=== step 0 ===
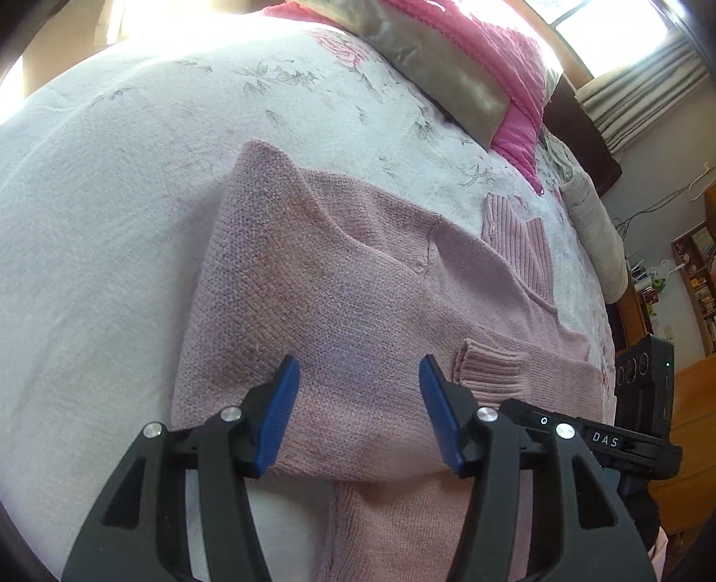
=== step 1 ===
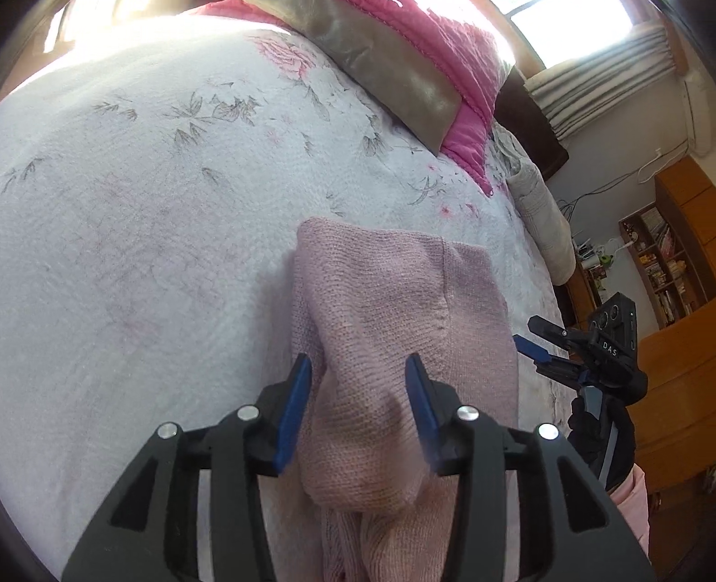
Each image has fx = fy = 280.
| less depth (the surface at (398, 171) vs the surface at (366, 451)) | surface at (366, 451) |
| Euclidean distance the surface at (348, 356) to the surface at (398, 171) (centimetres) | 30.9 |
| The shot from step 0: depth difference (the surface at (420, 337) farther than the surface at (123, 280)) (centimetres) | 8.2 |
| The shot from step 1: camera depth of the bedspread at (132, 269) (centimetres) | 9.1 |
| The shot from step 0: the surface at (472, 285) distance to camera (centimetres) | 25.0 |
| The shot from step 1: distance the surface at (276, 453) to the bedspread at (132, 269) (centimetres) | 9.7 |
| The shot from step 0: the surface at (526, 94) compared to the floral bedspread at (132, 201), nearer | floral bedspread at (132, 201) |
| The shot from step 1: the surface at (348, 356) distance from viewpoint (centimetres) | 12.5 |
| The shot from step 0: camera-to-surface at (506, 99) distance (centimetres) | 43.9 |
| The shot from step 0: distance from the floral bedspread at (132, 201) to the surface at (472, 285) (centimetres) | 26.7 |
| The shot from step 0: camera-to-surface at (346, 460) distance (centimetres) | 10.8 |
